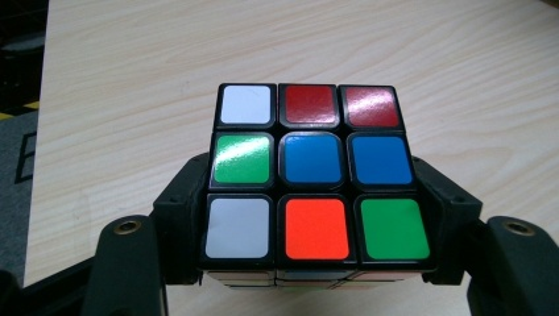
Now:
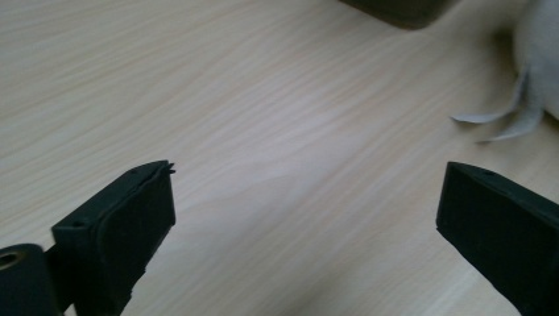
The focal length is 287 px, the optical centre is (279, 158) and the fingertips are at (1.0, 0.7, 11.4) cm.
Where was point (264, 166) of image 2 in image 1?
[479, 135]
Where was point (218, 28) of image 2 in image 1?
[412, 9]
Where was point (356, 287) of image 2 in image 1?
out of view
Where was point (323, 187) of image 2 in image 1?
[543, 165]
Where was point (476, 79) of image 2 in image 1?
out of view
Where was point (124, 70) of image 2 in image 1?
[331, 33]
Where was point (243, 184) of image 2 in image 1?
[461, 147]
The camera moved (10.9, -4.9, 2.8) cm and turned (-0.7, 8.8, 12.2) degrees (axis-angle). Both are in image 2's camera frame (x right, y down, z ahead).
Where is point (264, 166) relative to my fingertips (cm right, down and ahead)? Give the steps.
Match in image 1: (479, 135)
Lens distortion: small
Without the rotation = (479, 135) rotated by (0.7, -8.8, -12.2) degrees = (411, 100)
Shift in x = 411 - 264 = 147 px
Pixels from centre = 411 - 279 = 132 px
Depth = (focal length * move right - pixels from centre * move ahead) / shift = (287 * 10.9 - 132 * 2.8) / 147 = (3128.3 - 369.6) / 147 = 2758.7 / 147 = 18.8 cm
Right of the camera = (x - centre x) * depth / focal length = (264 - 279) * 18.8 / 287 = -1.0 cm
Down from the camera = (y - centre y) * depth / focal length = (166 - 158) * 18.8 / 287 = 0.5 cm
Offset = (right, down, depth) - fingertips = (-1.0, 0.5, 18.8) - (1.0, 0.7, 11.4) = (-2.0, -0.2, 7.4) cm
Between the fingers? no
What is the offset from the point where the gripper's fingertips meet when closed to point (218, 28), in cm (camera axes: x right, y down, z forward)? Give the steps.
Match in image 1: (412, 9)
Lens distortion: small
Without the rotation = (412, 9) rotated by (0.7, -8.8, -12.2) degrees = (330, -7)
Shift in x = 330 - 218 = 112 px
Pixels from centre = 330 - 279 = 51 px
Depth = (focal length * move right - pixels from centre * move ahead) / shift = (287 * 10.9 - 51 * 2.8) / 112 = (3128.3 - 142.8) / 112 = 2985.5 / 112 = 26.7 cm
Right of the camera ~ -5.8 cm
Down from the camera ~ -12.2 cm
Offset = (right, down, depth) - fingertips = (-5.8, -12.2, 26.7) - (1.0, 0.7, 11.4) = (-6.8, -12.9, 15.3) cm
Between the fingers? no
